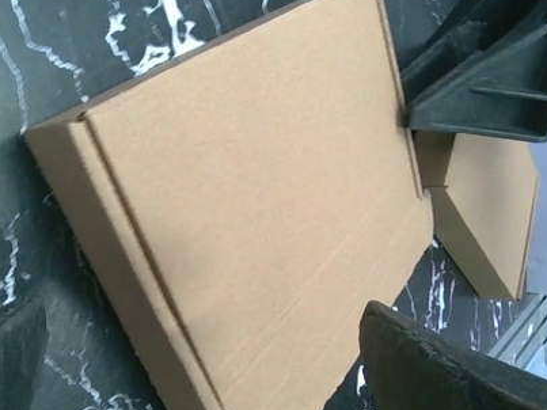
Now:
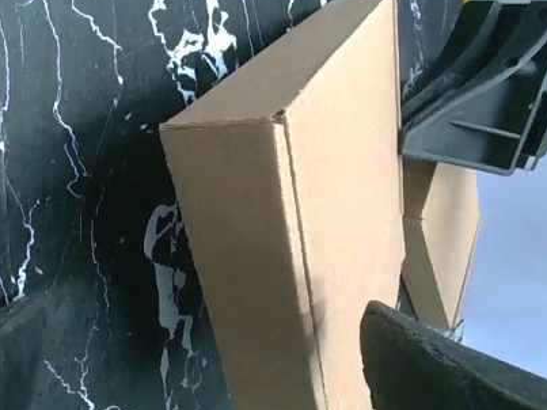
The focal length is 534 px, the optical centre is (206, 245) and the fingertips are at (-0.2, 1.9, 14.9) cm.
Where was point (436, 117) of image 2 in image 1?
[452, 87]
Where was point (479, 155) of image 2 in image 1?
[511, 122]
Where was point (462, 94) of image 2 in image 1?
[485, 59]
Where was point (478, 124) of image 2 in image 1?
[508, 88]
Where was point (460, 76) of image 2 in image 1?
[481, 26]
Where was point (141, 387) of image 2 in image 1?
[146, 377]
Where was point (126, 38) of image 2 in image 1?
[86, 62]
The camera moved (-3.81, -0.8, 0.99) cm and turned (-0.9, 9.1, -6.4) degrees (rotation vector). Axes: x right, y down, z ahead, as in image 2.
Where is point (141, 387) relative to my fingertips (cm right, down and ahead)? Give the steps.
Match in image 1: (146, 377)
Lens distortion: small
With the camera's turn undone = (146, 377) rotated by (0.9, -9.1, 6.4) degrees = (44, 360)
Shift in x = 44 - 141 = -97 px
Pixels from centre = 44 - 206 = -162 px
Depth = (focal length × move right - pixels from centre × move ahead) / shift = (534 × (-3.81) - (-162) × 0.99) / (-97) = (-2034.54 - (-160.38)) / (-97) = -1874.16 / (-97) = 19.3 cm
Right of the camera = (x - centre x) × depth / focal length = (141 - 206) × 19.3 / 534 = -2.3 cm
Down from the camera = (y - centre y) × depth / focal length = (387 - 245) × 19.3 / 534 = 5.1 cm
From the fingertips = (right, down, depth) - fingertips = (-2.3, 5.1, 19.3) - (-0.2, 1.9, 14.9) = (-2.1, 3.2, 4.4) cm
Would the fingertips close on that exact spot? no
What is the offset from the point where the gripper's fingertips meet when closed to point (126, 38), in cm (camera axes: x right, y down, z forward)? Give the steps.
Match in image 1: (86, 62)
Lens distortion: small
With the camera's turn undone = (86, 62) rotated by (0.9, -9.1, 6.4) degrees = (15, 26)
Shift in x = 15 - 126 = -111 px
Pixels from centre = 15 - 206 = -191 px
Depth = (focal length × move right - pixels from centre × move ahead) / shift = (534 × (-3.81) - (-191) × 0.99) / (-111) = (-2034.54 - (-189.09)) / (-111) = -1845.45 / (-111) = 16.6 cm
Right of the camera = (x - centre x) × depth / focal length = (126 - 206) × 16.6 / 534 = -2.5 cm
Down from the camera = (y - centre y) × depth / focal length = (38 - 245) × 16.6 / 534 = -6.4 cm
From the fingertips = (right, down, depth) - fingertips = (-2.5, -6.4, 16.6) - (-0.2, 1.9, 14.9) = (-2.3, -8.3, 1.7) cm
Would the fingertips close on that exact spot? no
